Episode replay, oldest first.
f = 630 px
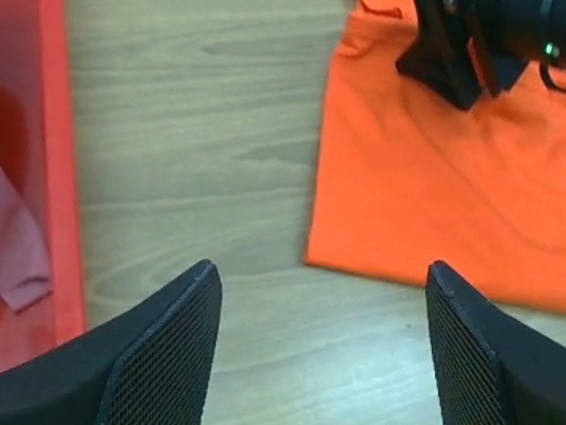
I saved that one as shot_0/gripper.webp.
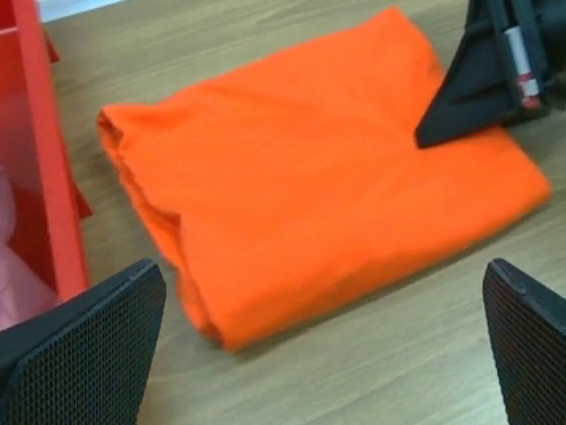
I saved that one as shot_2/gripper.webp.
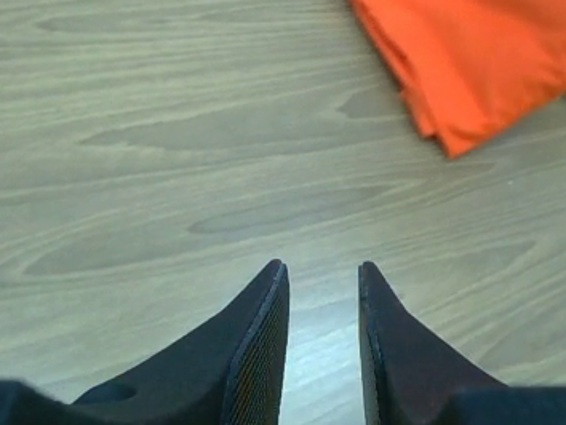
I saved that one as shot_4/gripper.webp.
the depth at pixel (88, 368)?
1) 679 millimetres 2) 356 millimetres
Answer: 2
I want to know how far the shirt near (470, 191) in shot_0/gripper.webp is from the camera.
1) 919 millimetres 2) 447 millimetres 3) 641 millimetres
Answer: 2
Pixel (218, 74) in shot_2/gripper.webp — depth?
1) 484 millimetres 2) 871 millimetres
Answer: 1
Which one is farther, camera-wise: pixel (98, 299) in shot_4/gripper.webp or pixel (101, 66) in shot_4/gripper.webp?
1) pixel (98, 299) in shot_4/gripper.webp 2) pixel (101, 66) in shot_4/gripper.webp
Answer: 2
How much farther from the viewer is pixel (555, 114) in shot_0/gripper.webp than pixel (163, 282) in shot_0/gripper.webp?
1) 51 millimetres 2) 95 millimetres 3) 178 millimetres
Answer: 2
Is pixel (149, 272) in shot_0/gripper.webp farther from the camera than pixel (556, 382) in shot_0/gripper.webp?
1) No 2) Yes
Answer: 2
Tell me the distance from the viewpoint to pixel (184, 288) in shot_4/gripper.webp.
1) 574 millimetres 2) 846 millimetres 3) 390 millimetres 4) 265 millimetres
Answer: 3
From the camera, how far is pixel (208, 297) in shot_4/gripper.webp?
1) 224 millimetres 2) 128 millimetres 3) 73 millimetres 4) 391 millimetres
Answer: 4
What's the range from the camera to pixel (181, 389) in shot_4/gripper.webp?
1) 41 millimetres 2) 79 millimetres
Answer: 2
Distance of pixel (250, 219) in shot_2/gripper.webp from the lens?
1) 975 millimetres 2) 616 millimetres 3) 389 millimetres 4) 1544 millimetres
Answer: 3
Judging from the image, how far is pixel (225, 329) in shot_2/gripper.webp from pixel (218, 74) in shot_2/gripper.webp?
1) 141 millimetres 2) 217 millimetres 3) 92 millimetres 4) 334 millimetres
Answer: 2
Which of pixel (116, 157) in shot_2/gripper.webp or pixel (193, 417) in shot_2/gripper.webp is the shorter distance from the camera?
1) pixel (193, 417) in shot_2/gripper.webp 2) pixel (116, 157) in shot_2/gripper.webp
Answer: 1
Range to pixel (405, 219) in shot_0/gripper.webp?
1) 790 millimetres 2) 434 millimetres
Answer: 2
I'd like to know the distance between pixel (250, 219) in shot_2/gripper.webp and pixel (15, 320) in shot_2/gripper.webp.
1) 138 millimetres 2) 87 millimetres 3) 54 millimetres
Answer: 1
